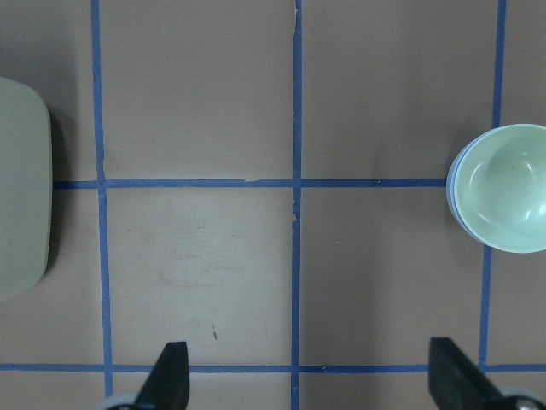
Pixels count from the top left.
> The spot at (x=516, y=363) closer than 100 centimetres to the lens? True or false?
True
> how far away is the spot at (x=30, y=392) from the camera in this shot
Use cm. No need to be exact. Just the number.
52
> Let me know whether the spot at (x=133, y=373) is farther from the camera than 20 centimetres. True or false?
True
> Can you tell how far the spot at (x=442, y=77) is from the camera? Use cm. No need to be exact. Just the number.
47
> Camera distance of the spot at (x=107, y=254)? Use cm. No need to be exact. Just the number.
50
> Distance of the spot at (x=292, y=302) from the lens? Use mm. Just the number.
503
